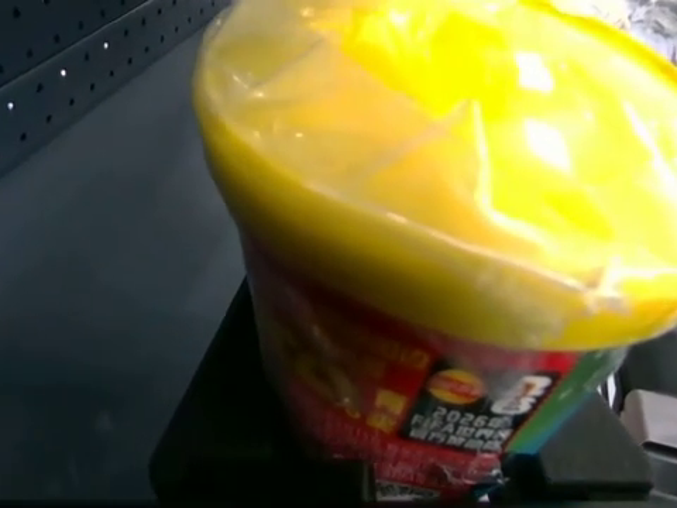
Question: In terms of depth, which comes first from the camera: the surface at (69, 274) or the surface at (200, 184)?
Answer: The surface at (69, 274)

Question: How far is it from the surface at (196, 222) over to the surface at (100, 57)?
Answer: 0.173 meters

Question: Give the depth of the surface at (196, 222) relative to the camera.
Answer: 0.305 meters

Question: From the camera, how far is the surface at (100, 57)?
Answer: 0.364 meters

Question: Let me know the depth of the surface at (82, 199).
Answer: 0.305 meters

Question: Checking: how far is the surface at (82, 199) from the surface at (164, 237)?
Answer: 0.065 meters

